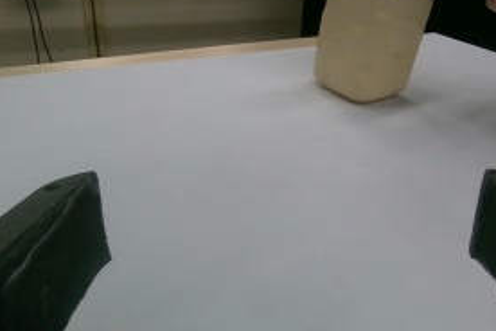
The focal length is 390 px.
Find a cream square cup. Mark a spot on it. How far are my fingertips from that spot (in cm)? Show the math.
Where the fingertips would meet: at (281, 186), depth ≈ 11.4 cm
Cream square cup: at (372, 17), depth ≈ 34.6 cm
Ahead = object depth - fingertip depth = 34.6 - 11.4 = 23.2 cm
Right of the fingertips ≈ 10.1 cm
Down from the fingertips ≈ -13.5 cm
Straight-line distance = √(ahead² + right² + down²) = √(23.2² + 10.1² + (-13.5)²) = 28.7 cm
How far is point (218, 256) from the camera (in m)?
0.21
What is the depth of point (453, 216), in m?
0.26
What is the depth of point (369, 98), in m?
0.39
